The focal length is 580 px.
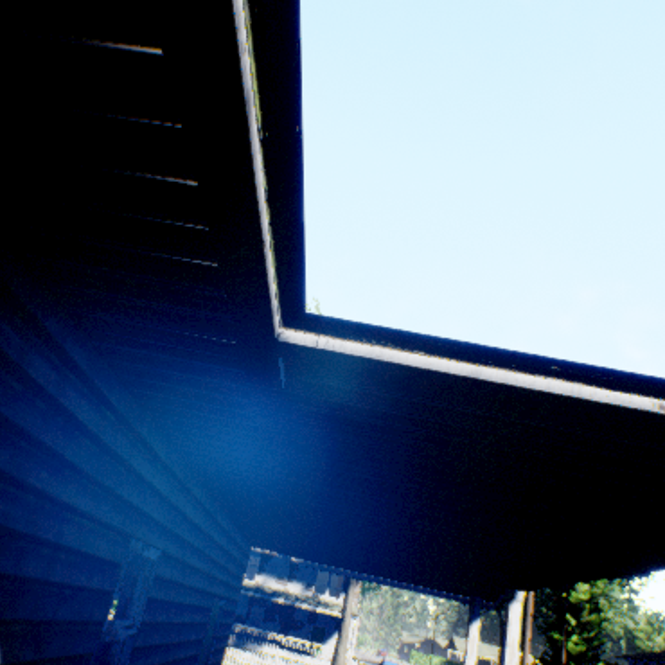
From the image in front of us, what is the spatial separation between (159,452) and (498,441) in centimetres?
298

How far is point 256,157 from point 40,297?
172cm

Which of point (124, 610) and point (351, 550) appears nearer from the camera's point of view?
point (124, 610)

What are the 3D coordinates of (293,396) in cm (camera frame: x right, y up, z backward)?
(-25, -41, -357)

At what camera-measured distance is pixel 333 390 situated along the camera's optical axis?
3362 mm

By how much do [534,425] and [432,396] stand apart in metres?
0.60

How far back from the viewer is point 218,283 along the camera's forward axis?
2.54m

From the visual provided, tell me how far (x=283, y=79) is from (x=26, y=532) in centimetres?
275

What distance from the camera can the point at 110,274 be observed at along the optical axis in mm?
2653

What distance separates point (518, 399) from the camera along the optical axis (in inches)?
105

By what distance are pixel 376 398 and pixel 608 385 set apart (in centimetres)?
123

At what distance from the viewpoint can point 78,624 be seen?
3.82 m

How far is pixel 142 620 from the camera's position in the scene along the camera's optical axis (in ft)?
17.4

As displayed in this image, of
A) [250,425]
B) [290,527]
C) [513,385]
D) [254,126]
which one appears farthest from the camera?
[290,527]

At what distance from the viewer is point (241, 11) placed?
1.34 m

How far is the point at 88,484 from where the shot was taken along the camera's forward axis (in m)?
3.67

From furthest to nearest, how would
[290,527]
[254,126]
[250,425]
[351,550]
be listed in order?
1. [351,550]
2. [290,527]
3. [250,425]
4. [254,126]

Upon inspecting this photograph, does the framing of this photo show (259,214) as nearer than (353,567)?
Yes

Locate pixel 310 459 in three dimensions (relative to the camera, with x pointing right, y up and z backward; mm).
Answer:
(-197, -1094, -4794)

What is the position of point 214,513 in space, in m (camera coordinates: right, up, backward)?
(-1.66, -2.55, -7.76)

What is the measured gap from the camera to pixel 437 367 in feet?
8.48

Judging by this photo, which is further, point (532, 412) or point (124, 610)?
point (124, 610)

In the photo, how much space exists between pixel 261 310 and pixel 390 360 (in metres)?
0.63
